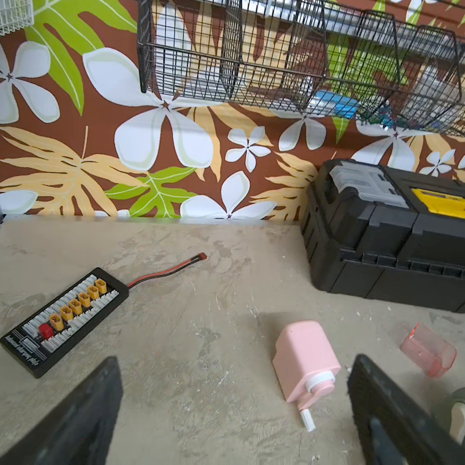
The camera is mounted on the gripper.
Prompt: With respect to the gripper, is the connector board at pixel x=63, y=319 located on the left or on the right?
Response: left

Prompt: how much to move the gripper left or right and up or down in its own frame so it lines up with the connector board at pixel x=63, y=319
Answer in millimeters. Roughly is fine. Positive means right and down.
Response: [-237, 194]

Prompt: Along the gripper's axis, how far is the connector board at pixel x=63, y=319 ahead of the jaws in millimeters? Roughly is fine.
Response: 209

